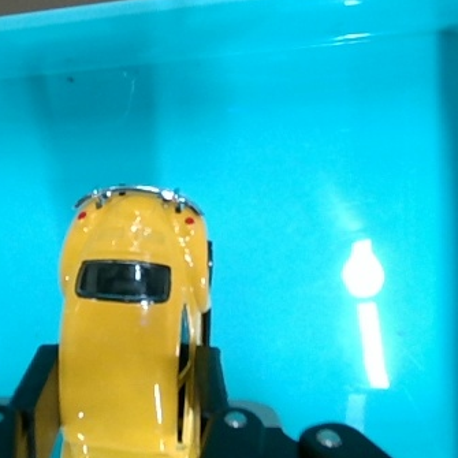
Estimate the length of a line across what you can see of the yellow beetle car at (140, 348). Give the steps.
True size ≈ 3.9 cm
Endpoints: (60, 347), (194, 349)
Size in pixels = sqrt((194 - 60)^2 + (349 - 347)^2) = 134 px
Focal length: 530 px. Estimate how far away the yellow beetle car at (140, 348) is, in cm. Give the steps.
Distance = focal length * true size / size in pixels = 530 * 3.9 / 134 = 15.4 cm
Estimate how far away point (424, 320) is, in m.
0.256
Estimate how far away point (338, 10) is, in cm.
17.3
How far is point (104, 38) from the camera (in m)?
0.187
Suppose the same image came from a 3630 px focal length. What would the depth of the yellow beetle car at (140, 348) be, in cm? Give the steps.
Distance = focal length * true size / size in pixels = 3630 * 3.9 / 134 = 105.6 cm
